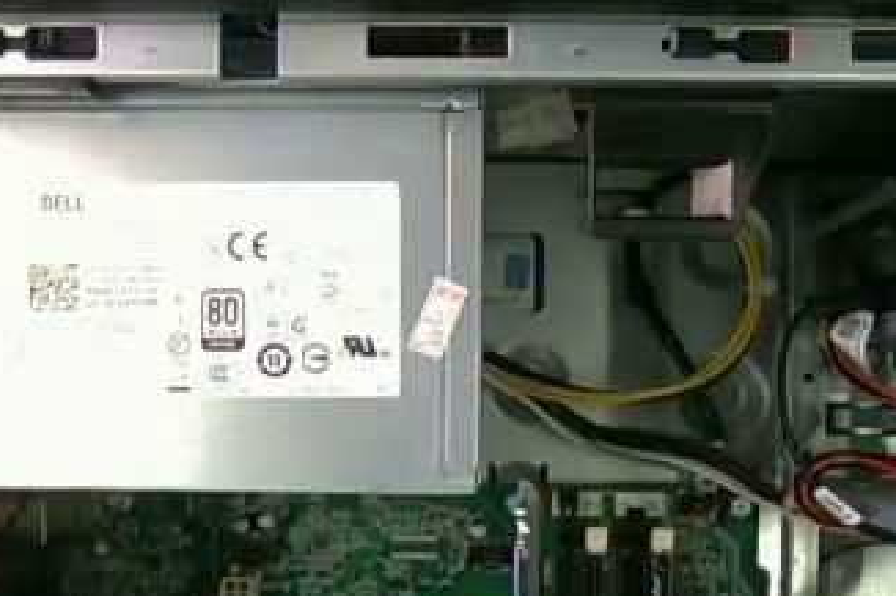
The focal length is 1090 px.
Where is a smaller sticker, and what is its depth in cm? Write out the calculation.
Pixel: (438, 319)
Edges: (423, 352), (452, 284)
Size in the image = √((452 - 423)² + (352 - 284)²) = 74 px
True size ≈ 1.5 cm
Depth = focal length · true size / size in the image = 1090 · 1.5 / 74 = 22.1 cm
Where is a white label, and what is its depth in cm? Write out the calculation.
Pixel: (218, 292)
Edges: (155, 182), (155, 388)
Size in the image = 388 - 182 = 206 px
True size ≈ 4.1 cm
Depth = focal length · true size / size in the image = 1090 · 4.1 / 206 = 21.7 cm
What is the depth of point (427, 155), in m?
0.22
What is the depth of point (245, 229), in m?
0.22
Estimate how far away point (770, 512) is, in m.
0.37
